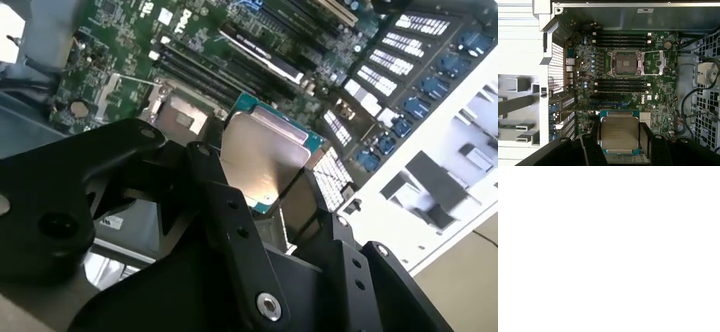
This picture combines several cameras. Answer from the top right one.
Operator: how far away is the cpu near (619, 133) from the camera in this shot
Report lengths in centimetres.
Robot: around 15.6 centimetres
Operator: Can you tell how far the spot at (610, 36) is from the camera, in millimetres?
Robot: around 383 millimetres
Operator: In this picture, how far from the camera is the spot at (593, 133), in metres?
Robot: around 0.127 metres
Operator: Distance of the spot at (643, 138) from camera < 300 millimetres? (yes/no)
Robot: yes
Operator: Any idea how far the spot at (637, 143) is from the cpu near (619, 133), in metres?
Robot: around 0.025 metres
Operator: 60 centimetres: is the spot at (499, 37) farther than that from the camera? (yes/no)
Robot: no
